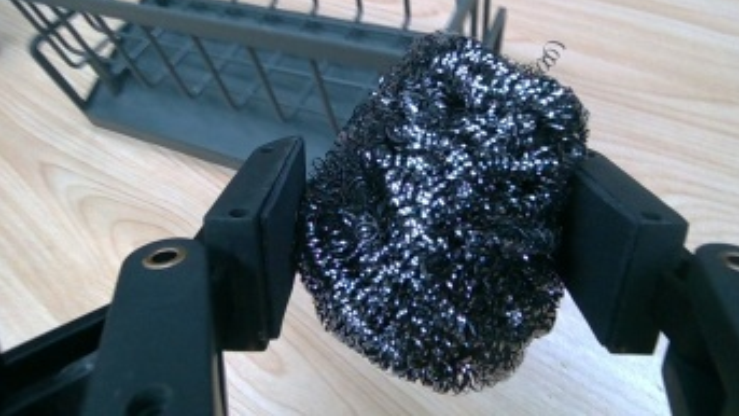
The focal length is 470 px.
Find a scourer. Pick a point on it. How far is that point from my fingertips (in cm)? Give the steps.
Where the fingertips would meet: pixel (421, 184), depth ≈ 11.2 cm
Scourer: pixel (438, 184), depth ≈ 7.8 cm
Ahead = object depth - fingertip depth = 7.8 - 11.2 = -3.4 cm
Right of the fingertips ≈ 0.0 cm
Down from the fingertips ≈ -0.2 cm
Distance = sqrt(ahead^2 + right^2 + down^2) = sqrt((-3.4)^2 + 0.0^2 + (-0.2)^2) = 3.4 cm
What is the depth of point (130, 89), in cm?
27.4
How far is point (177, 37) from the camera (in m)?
0.28
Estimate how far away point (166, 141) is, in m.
0.26
